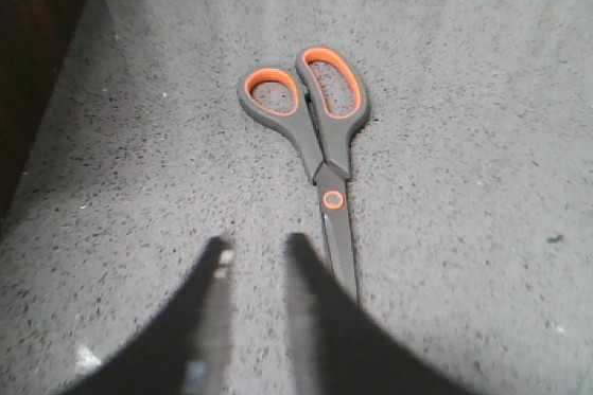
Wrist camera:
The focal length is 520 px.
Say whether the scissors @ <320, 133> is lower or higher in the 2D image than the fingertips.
The scissors @ <320, 133> is higher in the 2D image.

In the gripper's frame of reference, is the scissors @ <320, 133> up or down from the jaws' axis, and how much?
The up/down offset of the scissors @ <320, 133> from the tool axis, in the end effector's frame, is 3.9 centimetres down.

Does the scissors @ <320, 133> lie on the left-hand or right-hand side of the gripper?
The lateral correction needed for the scissors @ <320, 133> is to the right.

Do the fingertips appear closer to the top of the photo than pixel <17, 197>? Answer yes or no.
No.

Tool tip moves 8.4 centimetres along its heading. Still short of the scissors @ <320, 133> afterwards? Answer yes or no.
yes

